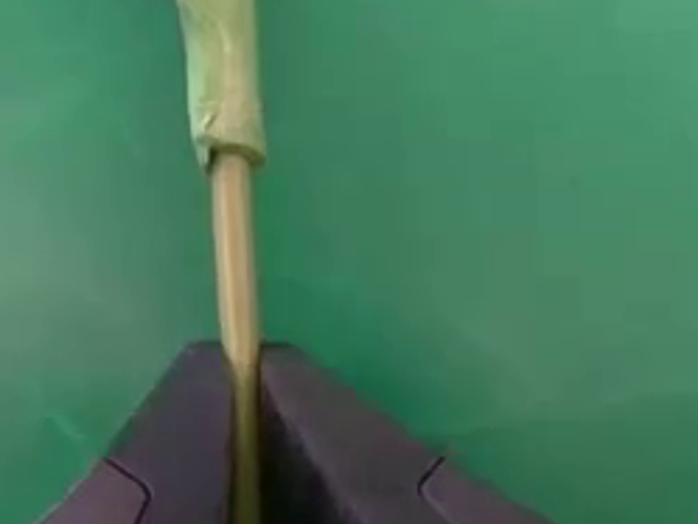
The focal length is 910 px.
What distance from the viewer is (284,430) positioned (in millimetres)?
86

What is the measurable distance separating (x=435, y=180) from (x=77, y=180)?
4.6 cm

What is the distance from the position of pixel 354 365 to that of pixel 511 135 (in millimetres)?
35

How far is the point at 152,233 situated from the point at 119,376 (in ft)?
0.062

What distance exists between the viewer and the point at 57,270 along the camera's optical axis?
11.6 centimetres

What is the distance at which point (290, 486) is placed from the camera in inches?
3.39

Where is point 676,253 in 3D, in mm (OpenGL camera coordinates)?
(38, 1, -119)

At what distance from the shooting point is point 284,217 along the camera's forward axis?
0.116 meters

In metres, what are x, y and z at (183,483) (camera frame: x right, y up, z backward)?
(-0.013, -0.017, -0.070)

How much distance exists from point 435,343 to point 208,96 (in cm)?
4.1

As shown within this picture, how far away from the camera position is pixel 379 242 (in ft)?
0.384

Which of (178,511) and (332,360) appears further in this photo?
(332,360)

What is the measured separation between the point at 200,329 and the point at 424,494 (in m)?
0.051

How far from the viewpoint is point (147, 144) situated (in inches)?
4.58

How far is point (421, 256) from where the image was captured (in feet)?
0.385

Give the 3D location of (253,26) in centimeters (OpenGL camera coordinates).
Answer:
(-1.1, 2.8, -10.7)

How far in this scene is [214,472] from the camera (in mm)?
73

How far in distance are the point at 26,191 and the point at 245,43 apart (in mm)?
36

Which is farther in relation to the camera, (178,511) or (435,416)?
(435,416)

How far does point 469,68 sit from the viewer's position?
0.390 ft
